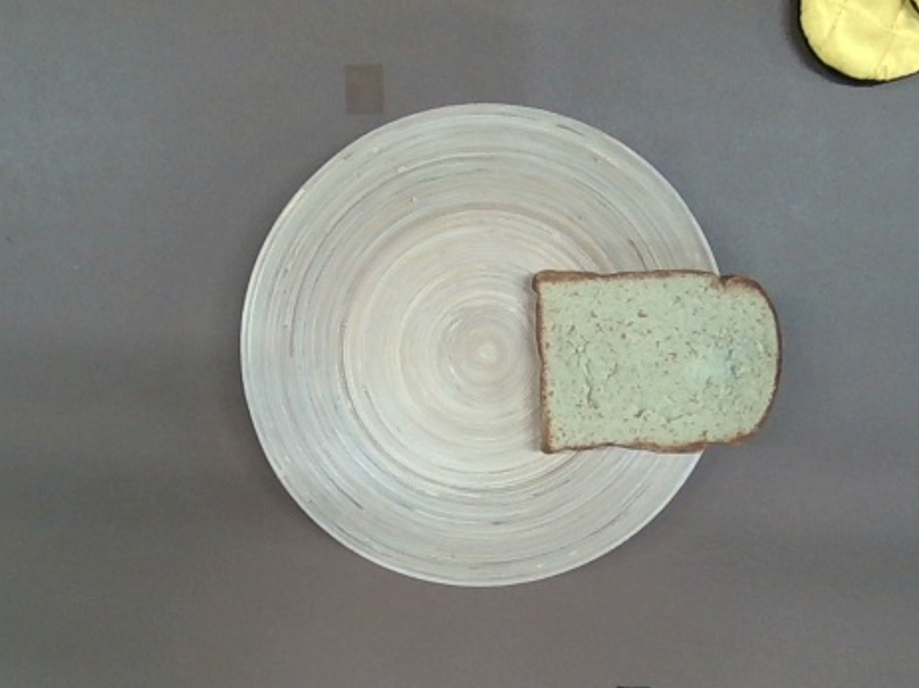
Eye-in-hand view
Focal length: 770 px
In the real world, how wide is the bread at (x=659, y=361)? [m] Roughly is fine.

0.14

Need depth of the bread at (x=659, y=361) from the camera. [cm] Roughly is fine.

46

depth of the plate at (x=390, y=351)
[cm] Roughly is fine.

51

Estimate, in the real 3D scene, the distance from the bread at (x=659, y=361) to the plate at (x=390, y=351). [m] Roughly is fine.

0.17

